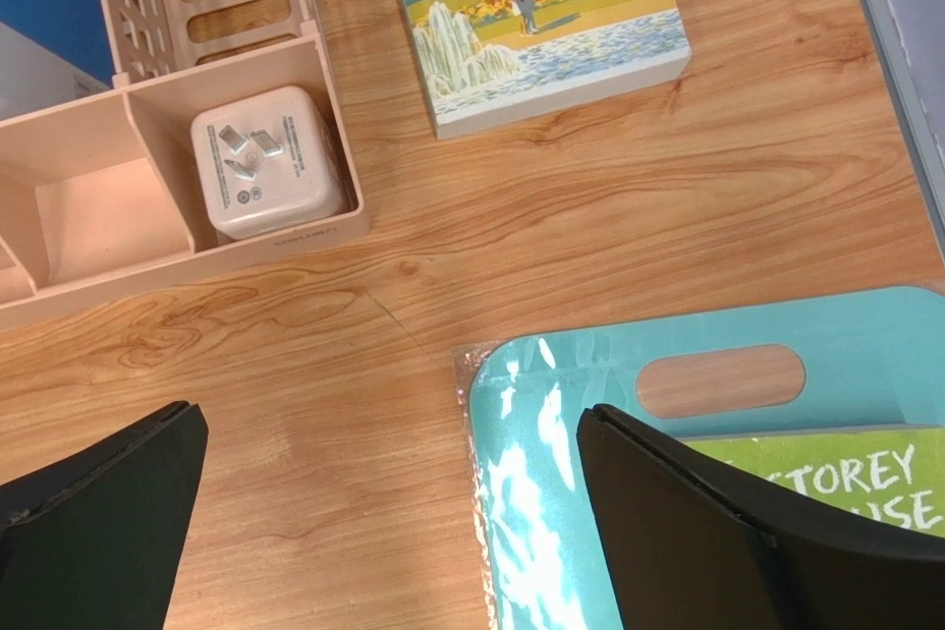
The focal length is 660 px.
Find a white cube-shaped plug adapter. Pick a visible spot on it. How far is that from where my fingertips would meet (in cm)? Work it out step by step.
Where the fingertips would meet: at (385, 418), depth ~ 14.9 cm
White cube-shaped plug adapter: at (263, 145), depth ~ 27.8 cm
Forward = object depth - fingertip depth = 27.8 - 14.9 = 12.9 cm
Right of the fingertips ~ -5.3 cm
Down from the fingertips ~ -10.1 cm
Distance = sqrt(forward**2 + right**2 + down**2) = sqrt(12.9**2 + (-5.3)**2 + (-10.1)**2) = 17.2 cm
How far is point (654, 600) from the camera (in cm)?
10.8
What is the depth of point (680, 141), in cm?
33.8
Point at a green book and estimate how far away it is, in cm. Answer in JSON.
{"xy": [883, 473], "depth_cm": 29.1}
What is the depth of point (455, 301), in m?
0.339
